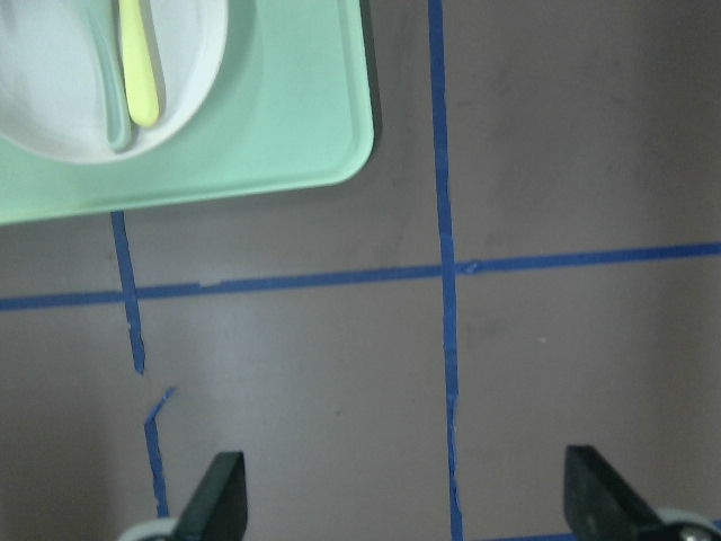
| the plate at 51,87 forward offset from the jaw tips along the tool axis | 222 millimeters |
| the plate at 51,87 left or right of hand | Left |
